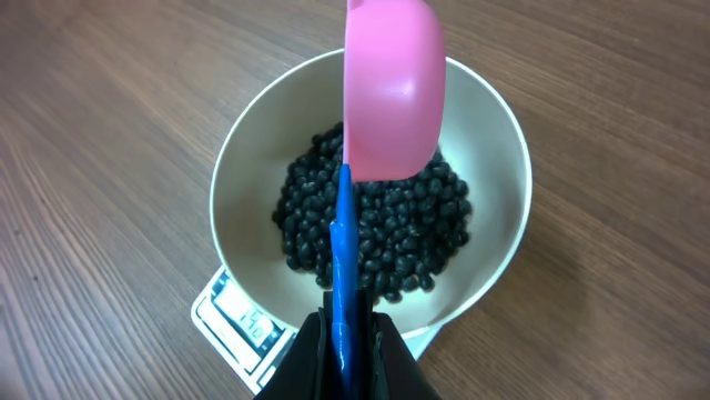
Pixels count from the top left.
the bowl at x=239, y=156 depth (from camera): 219 mm.
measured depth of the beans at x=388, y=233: 222 mm.
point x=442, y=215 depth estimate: 222 mm.
